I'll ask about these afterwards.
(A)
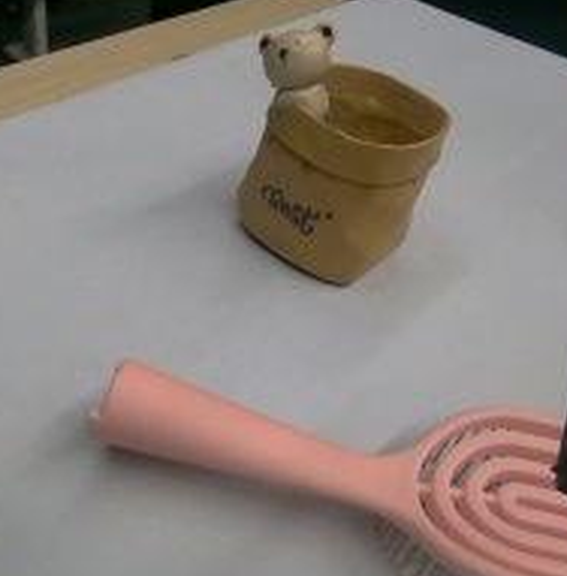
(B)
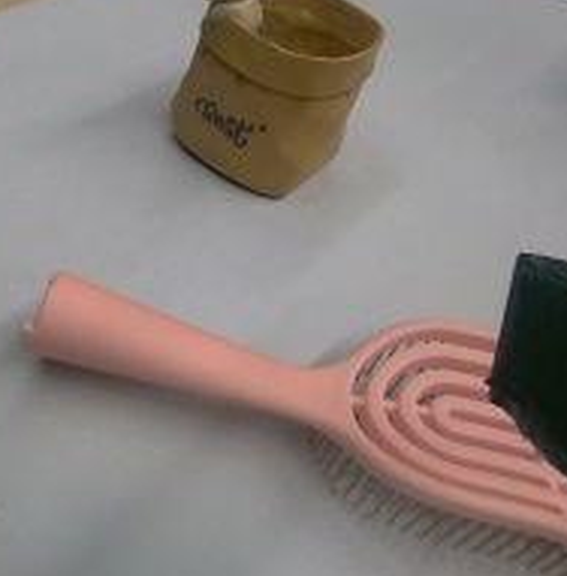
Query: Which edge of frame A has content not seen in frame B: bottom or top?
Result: top
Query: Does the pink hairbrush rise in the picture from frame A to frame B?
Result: yes
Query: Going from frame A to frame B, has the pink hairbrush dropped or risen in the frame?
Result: risen
